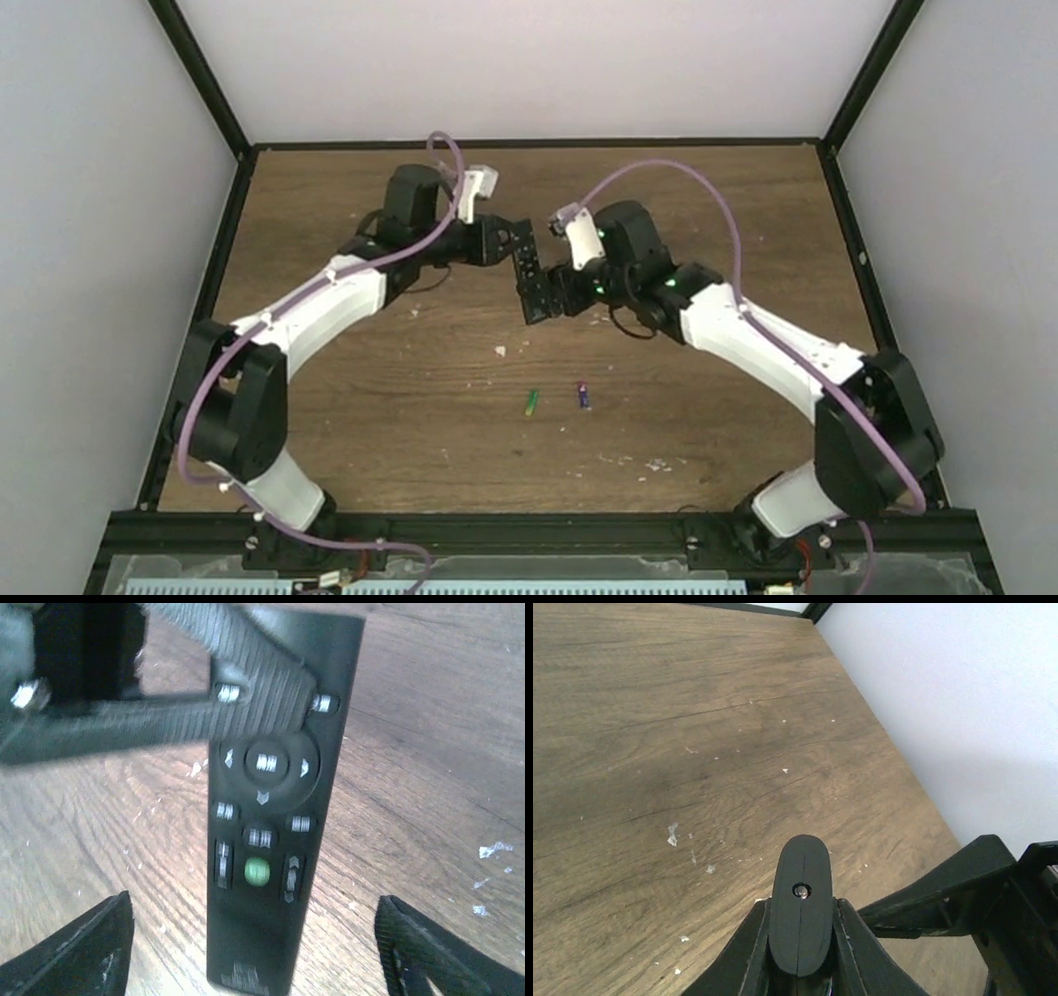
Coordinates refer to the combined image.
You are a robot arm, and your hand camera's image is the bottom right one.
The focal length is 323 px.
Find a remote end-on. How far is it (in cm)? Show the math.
Pixel: (801, 902)
Edge pixels: (771, 904), (831, 908)
Size in pixels = sqrt((831 - 771)^2 + (908 - 904)^2) = 60 px
Actual size ≈ 1.4 cm
Depth = focal length * actual size / size in pixels = 323 * 1.4 / 60 = 7.5 cm
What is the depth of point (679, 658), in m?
0.389
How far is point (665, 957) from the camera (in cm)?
24.4
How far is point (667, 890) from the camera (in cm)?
26.6
